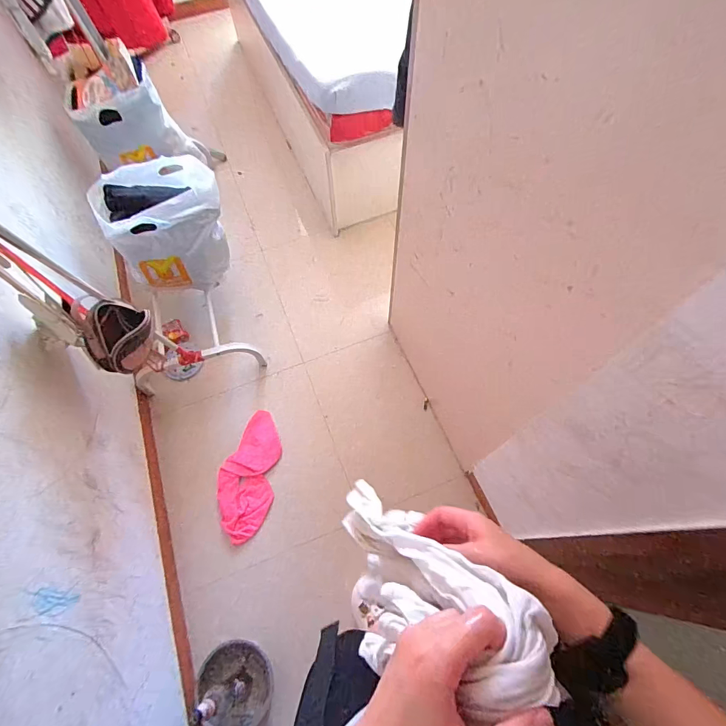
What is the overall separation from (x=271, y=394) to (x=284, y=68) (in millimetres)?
1291

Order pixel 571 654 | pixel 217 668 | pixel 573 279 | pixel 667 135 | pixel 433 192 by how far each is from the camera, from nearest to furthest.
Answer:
pixel 571 654, pixel 667 135, pixel 573 279, pixel 433 192, pixel 217 668

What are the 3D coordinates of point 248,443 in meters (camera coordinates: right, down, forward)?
(-0.394, 0.273, 1.335)

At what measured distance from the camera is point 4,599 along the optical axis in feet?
2.069

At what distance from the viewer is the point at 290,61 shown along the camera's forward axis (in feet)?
4.649

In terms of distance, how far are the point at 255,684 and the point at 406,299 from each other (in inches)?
46.19

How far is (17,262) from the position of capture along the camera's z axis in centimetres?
77.6

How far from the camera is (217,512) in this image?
1233mm

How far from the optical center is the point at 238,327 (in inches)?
60.45

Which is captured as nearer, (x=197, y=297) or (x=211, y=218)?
(x=211, y=218)

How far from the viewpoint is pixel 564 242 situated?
1.746ft

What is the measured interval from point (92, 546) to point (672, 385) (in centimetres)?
110.0

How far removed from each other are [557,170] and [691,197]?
176mm

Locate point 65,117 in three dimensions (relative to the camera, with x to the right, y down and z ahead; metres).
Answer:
(-1.226, -1.011, 1.585)

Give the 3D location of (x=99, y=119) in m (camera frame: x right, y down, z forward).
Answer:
(-0.970, -0.895, 1.416)

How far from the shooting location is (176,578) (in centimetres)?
115.5

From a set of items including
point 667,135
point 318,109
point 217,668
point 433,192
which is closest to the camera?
point 667,135

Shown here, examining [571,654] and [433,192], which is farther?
[433,192]

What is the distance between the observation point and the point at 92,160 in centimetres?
170.9

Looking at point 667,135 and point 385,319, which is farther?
point 385,319

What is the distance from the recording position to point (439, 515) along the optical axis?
43.7 cm

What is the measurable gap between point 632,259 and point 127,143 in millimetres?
1770

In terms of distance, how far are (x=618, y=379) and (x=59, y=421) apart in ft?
3.682
